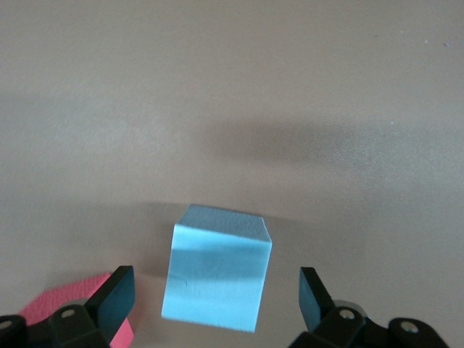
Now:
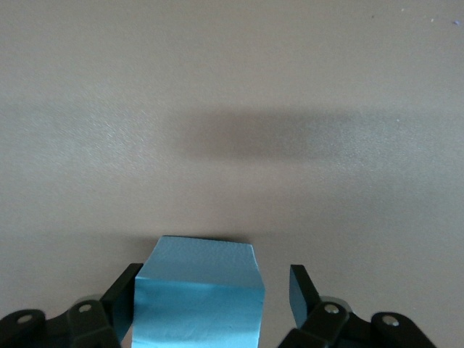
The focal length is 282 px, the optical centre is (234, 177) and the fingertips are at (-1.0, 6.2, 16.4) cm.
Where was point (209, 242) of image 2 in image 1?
[228, 212]
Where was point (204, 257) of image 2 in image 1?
[224, 221]
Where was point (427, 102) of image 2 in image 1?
[418, 110]
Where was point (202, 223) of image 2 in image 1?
[223, 200]
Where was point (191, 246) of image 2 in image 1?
[214, 213]
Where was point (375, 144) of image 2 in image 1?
[371, 150]
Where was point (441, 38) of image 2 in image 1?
[433, 57]
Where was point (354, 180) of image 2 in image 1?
[352, 182]
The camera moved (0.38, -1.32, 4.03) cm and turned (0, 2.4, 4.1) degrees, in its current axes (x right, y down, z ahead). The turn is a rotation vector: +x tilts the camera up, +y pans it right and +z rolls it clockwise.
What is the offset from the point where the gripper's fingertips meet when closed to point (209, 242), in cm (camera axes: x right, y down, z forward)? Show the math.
Match in image 1: (228, 212)
Lens distortion: small
Corrected for the turn = (228, 212) rotated by (0, -2.4, -4.1) degrees = (219, 213)
Parallax in y = 213 − 242 = -29 px
Pixels from centre = 213 − 177 = 36 px
Depth = (focal length × move down − pixels from centre × move ahead) ÷ parallax = (282 × (-1.32) − 36 × 4.03) ÷ (-29) = (-372.24 − 145.08) ÷ (-29) = -517.32 ÷ (-29) = 17.8 cm
Right of the camera = (x − centre x) × depth ÷ focal length = (209 − 234) × 17.8 ÷ 282 = -1.6 cm
Down from the camera = (y − centre y) × depth ÷ focal length = (242 − 177) × 17.8 ÷ 282 = 4.1 cm
From the fingertips = (right, down, depth) − fingertips = (-1.6, 4.1, 17.8) − (-1.0, 6.2, 16.4) = (-0.6, -2.1, 1.4) cm
Would the fingertips close on that exact spot? no
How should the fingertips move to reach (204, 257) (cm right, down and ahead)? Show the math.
Match in image 1: (224, 221)
Lens distortion: small
Corrected for the turn = (224, 221) rotated by (0, -2.4, -4.1) degrees = (215, 222)
Parallax in y = 222 − 257 = -35 px
Pixels from centre = 222 − 177 = 45 px
Depth = (focal length × move down − pixels from centre × move ahead) ÷ parallax = (282 × (-1.32) − 45 × 4.03) ÷ (-35) = (-372.24 − 181.35) ÷ (-35) = -553.59 ÷ (-35) = 15.8 cm
Right of the camera = (x − centre x) × depth ÷ focal length = (204 − 234) × 15.8 ÷ 282 = -1.7 cm
Down from the camera = (y − centre y) × depth ÷ focal length = (257 − 177) × 15.8 ÷ 282 = 4.5 cm
From the fingertips = (right, down, depth) − fingertips = (-1.7, 4.5, 15.8) − (-1.0, 6.2, 16.4) = (-0.7, -1.7, -0.6) cm
Would the fingertips close on that exact spot? maybe
